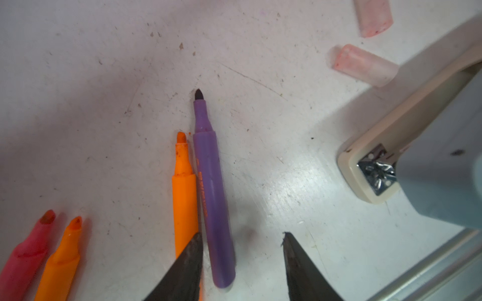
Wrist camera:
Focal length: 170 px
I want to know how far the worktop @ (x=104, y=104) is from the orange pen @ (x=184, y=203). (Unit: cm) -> Approx. 8.2 centimetres.
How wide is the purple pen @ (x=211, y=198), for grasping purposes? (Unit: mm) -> Approx. 14 millimetres.
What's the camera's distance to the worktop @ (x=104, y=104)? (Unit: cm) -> Approx. 11.2 centimetres.
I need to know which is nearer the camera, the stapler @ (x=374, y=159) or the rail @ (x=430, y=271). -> The stapler.
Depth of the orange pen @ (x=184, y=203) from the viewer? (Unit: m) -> Approx. 0.105 metres.
